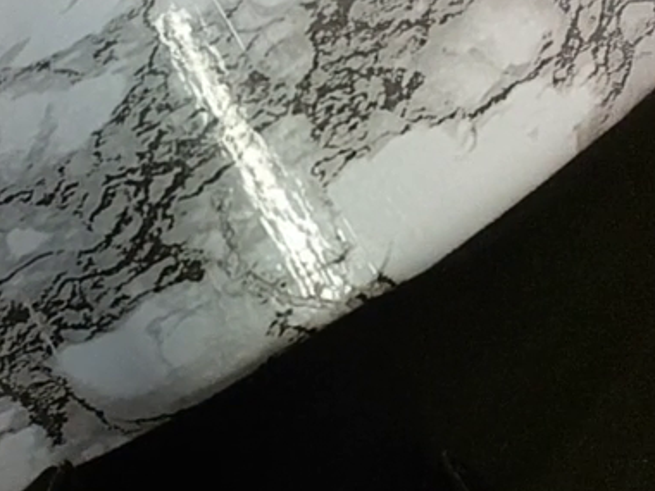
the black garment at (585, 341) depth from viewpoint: 0.115 m
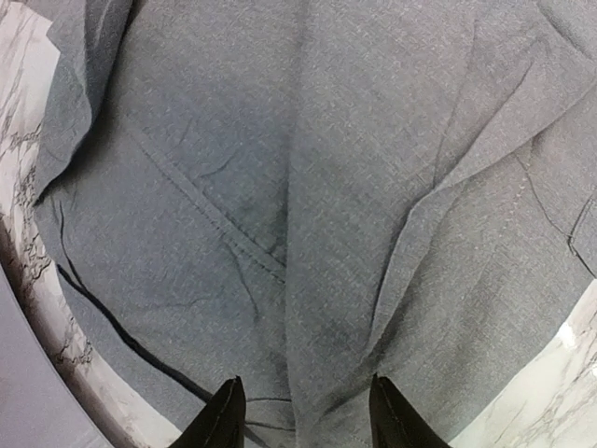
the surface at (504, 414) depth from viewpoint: 0.123 m
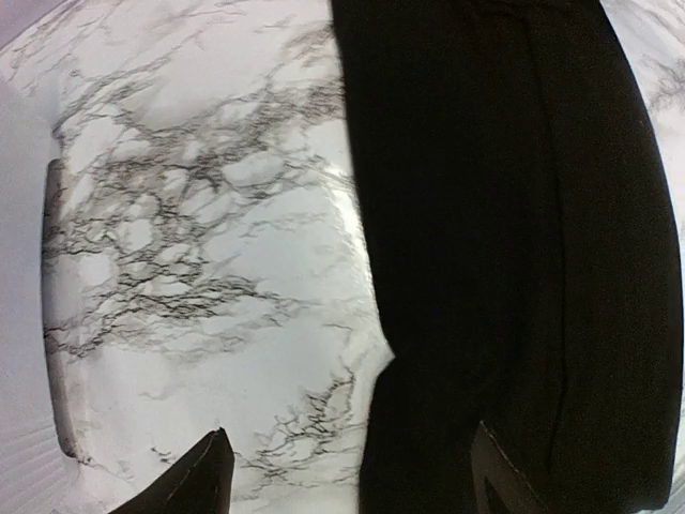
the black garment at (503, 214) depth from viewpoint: 0.215 m
